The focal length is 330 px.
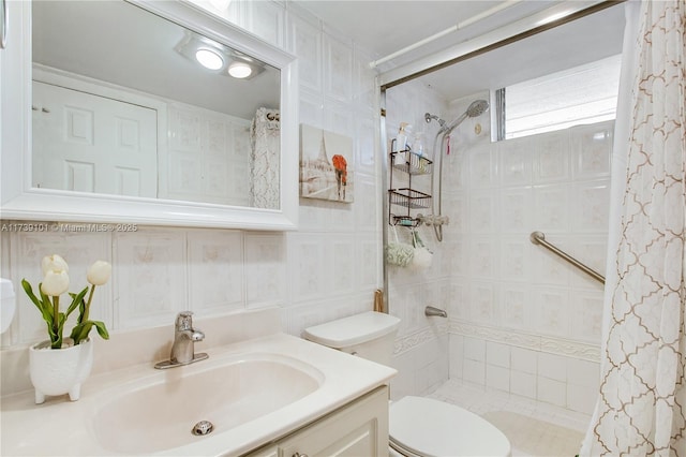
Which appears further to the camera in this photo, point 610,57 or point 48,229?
point 610,57

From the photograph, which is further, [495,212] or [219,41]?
[495,212]

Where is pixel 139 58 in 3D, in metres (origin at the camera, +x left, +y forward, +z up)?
(0.56, 0.92, 0.47)

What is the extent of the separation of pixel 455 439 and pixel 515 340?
1.09 meters

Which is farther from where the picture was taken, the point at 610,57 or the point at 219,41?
the point at 610,57

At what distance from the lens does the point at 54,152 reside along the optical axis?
0.77 m

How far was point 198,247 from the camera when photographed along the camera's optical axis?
1032 mm

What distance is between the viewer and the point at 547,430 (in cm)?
177

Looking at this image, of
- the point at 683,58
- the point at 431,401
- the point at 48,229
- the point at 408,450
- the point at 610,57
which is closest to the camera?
the point at 48,229

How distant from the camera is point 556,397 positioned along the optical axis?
1914 millimetres

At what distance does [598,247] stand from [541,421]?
1004mm

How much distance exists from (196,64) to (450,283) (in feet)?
6.49

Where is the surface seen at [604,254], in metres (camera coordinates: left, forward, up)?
(-1.39, 1.78, -0.14)

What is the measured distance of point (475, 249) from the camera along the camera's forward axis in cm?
223

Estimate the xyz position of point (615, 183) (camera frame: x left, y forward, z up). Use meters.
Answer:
(-0.86, 1.05, 0.14)

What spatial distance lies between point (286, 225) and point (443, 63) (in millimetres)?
966

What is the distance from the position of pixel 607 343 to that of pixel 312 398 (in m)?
0.92

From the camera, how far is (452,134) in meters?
2.33

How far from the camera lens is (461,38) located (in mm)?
1638

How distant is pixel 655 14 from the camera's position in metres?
0.95

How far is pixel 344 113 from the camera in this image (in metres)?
1.54

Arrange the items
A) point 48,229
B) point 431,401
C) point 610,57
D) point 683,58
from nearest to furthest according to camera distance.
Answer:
point 48,229
point 683,58
point 431,401
point 610,57

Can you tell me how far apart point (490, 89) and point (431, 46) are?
703 millimetres
